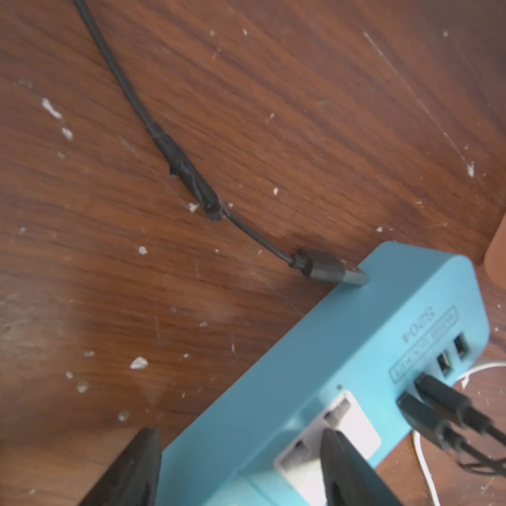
Q1. Report the depth value at the power strip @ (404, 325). A rough figure will do. Spell it out.
A1. one hundred millimetres

Q2. Is the power strip on the left or right of the gripper as seen in the photo?
A2. right

